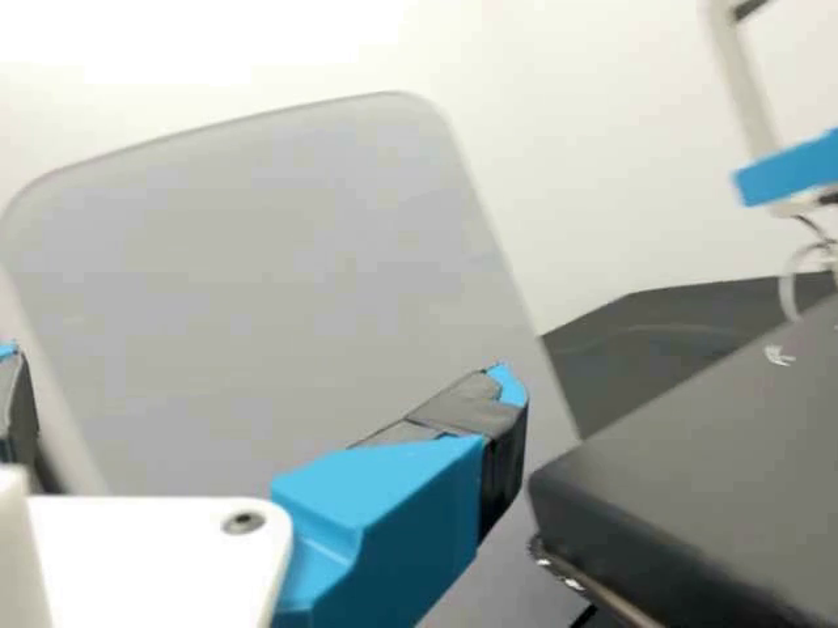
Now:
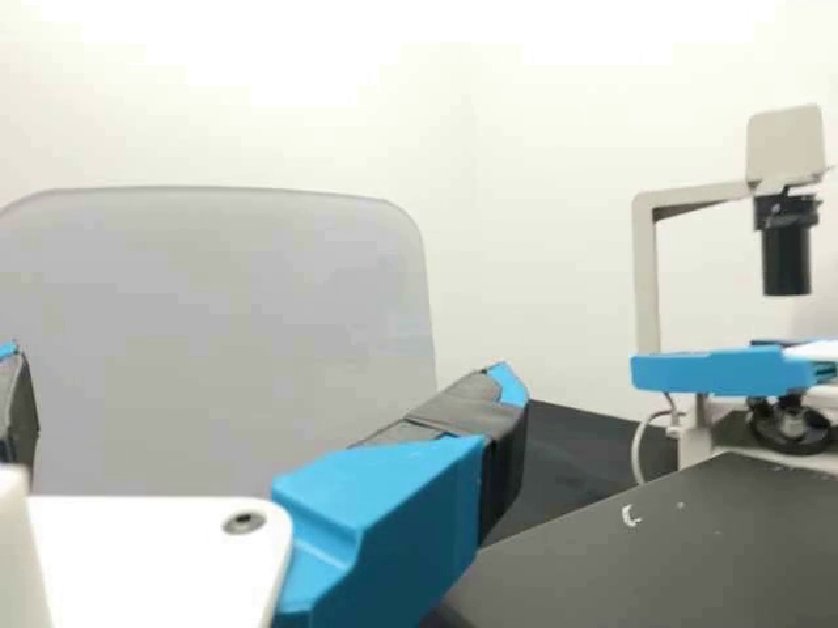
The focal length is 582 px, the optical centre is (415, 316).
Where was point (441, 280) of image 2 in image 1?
[532, 192]
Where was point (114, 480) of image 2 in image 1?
[196, 433]
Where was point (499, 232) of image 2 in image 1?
[580, 120]
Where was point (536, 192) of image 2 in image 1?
[608, 61]
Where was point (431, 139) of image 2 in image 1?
[478, 48]
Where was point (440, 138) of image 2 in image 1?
[488, 43]
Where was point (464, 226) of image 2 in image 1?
[540, 128]
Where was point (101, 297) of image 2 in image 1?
[127, 264]
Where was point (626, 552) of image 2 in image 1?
[776, 392]
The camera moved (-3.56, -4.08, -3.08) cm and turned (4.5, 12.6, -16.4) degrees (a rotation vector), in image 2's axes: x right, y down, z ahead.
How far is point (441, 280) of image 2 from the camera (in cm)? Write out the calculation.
Match in image 1: (532, 192)
Lens distortion: small
Corrected for the turn = (532, 192) rotated by (-4.5, -12.6, 16.4) degrees = (426, 260)
Disparity in y = 260 - 280 = -20 px
Pixels from centre = 260 - 316 = -56 px
Depth = (focal length * move down - pixels from centre * move ahead) / disparity = (582 * (-4.08) - (-56) * (-3.08)) / (-20) = (-2374.56 - 172.48) / (-20) = -2547.04 / (-20) = 127.4 cm
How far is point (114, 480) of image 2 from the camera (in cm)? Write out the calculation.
Match in image 1: (196, 433)
Lens distortion: small
Corrected for the turn = (196, 433) rotated by (-4.5, -12.6, 16.4) degrees = (-6, 402)
Disparity in x = -6 - 114 = -120 px
Pixels from centre = -6 - 415 = -421 px
Depth = (focal length * move right - pixels from centre * move ahead) / disparity = (582 * (-3.56) - (-421) * (-3.08)) / (-120) = (-2071.92 - 1296.68) / (-120) = -3368.6 / (-120) = 28.1 cm
